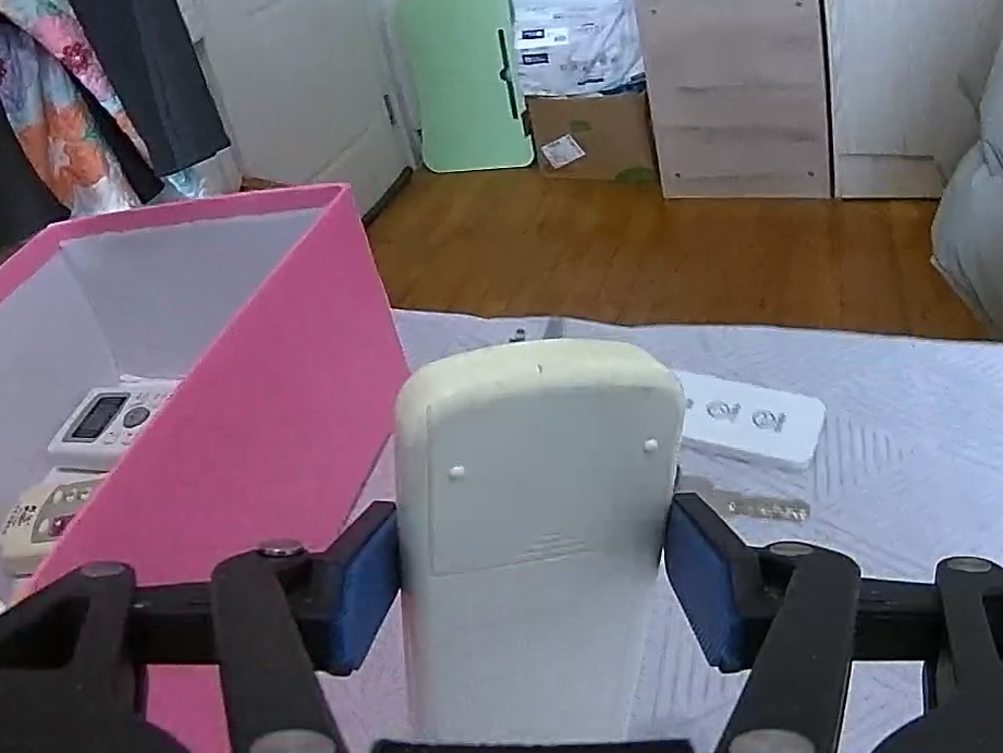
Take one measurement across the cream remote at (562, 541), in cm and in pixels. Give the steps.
Physical size ≈ 4.1 cm
Opposite edges: (400, 541), (662, 541)
Apparent size = 662 - 400 = 262 px
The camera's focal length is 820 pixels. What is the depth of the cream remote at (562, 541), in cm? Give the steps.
Distance from the camera = focal length × physical size / apparent size = 820 × 4.1 / 262 = 12.8 cm
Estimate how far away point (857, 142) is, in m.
1.836
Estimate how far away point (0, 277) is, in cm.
35.9
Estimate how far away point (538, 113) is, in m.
2.245
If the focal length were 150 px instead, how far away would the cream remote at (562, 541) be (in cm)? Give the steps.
Distance from the camera = focal length × physical size / apparent size = 150 × 4.1 / 262 = 2.3 cm
